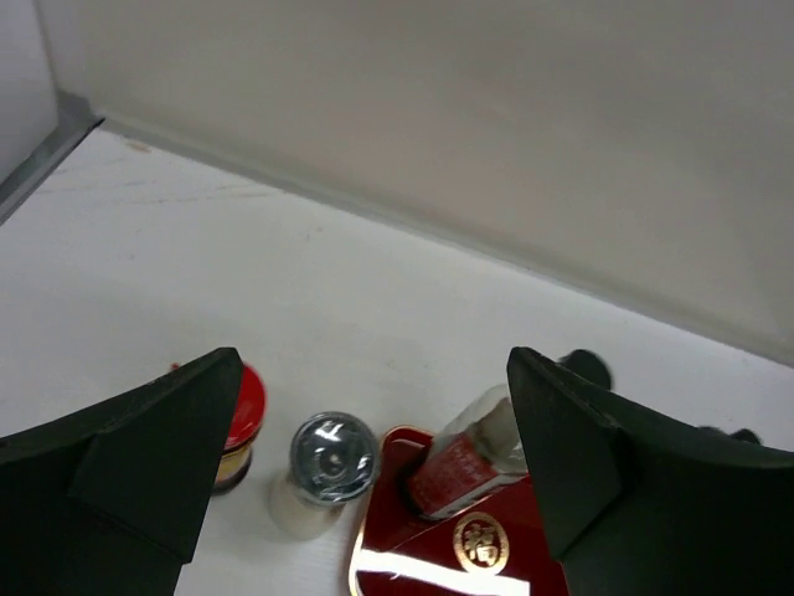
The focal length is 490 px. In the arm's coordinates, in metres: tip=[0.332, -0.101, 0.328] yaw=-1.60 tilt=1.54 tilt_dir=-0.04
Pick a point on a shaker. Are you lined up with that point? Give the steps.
Shaker: pixel (325, 463)
Where the gripper would land, going straight down: (253, 554)
Error right in the image ≈ 0.026 m
Error up in the image ≈ 0.033 m
Image right, in the arm's axes = (cos(yaw), sin(yaw)) = (cos(-1.60), sin(-1.60)) = (-0.029, -1.000)
Image up, in the arm's axes = (-sin(yaw), cos(yaw)) = (1.000, -0.029)
Move = error right * image right + error up * image up = 0.026 * (-0.029, -1.000) + 0.033 * (1.000, -0.029) = (0.032, -0.027) m
Target = tip + move = (0.332, -0.101) + (0.032, -0.027) = (0.364, -0.128) m
Length of the move = sqrt(0.032^2 + (-0.027)^2) = 0.042 m
Lined up (within 0.02 m)? 0.042 >= 0.02, so no
